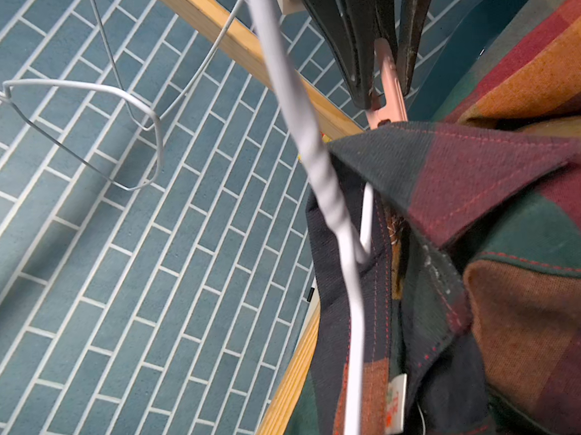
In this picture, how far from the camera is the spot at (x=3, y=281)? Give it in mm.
Depth: 566 millimeters.
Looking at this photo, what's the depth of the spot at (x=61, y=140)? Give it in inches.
About 25.4 inches from the camera.
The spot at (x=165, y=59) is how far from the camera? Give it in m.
The spot at (x=165, y=59) sits about 0.755 meters away.
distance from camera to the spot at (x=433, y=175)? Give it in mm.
I'd say 91 millimeters.
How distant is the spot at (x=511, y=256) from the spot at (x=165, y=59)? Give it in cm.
They're about 79.0 centimeters apart.
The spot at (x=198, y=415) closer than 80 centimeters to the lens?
Yep
